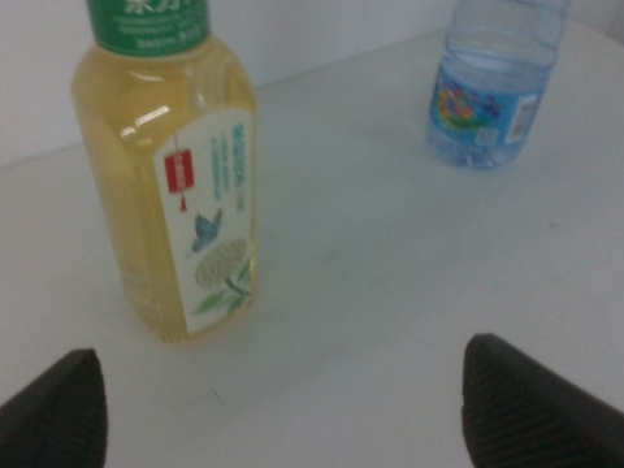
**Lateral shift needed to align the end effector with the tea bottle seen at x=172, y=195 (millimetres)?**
42 mm to the left

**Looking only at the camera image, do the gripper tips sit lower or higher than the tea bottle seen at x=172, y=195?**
lower

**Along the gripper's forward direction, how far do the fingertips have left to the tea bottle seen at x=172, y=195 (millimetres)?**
roughly 124 mm

